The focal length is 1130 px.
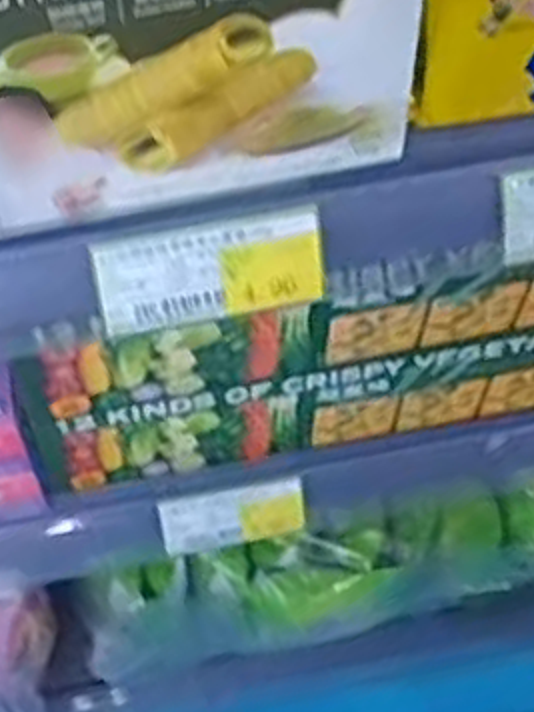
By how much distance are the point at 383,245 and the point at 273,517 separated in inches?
8.90

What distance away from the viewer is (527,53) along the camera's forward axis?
15.79 inches

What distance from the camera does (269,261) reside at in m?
0.418

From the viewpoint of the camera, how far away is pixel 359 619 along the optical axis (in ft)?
2.648

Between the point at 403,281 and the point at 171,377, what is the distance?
0.120 m

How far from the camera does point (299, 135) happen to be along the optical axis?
38.1cm

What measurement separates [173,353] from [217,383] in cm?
4.1

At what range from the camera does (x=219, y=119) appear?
366mm

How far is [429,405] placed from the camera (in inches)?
25.47

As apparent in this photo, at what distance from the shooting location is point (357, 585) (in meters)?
0.746

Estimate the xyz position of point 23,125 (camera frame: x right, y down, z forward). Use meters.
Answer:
(-0.077, -0.073, 0.350)

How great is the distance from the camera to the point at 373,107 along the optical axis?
381mm

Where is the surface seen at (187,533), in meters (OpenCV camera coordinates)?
(-0.047, 0.103, 0.659)

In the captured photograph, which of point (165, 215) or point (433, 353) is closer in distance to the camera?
point (165, 215)

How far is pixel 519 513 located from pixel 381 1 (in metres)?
0.495

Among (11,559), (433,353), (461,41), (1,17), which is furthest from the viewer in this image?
(11,559)

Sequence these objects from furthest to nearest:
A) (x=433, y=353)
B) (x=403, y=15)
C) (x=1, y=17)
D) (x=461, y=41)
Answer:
(x=433, y=353) → (x=461, y=41) → (x=403, y=15) → (x=1, y=17)

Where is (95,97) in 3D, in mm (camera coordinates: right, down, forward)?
(-53, -80, 345)

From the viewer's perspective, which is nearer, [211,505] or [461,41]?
[461,41]

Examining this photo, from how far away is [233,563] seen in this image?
74.8cm

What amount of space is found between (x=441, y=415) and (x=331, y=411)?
68 millimetres

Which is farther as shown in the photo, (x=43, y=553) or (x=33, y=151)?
(x=43, y=553)

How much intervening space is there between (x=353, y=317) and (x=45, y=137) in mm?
222
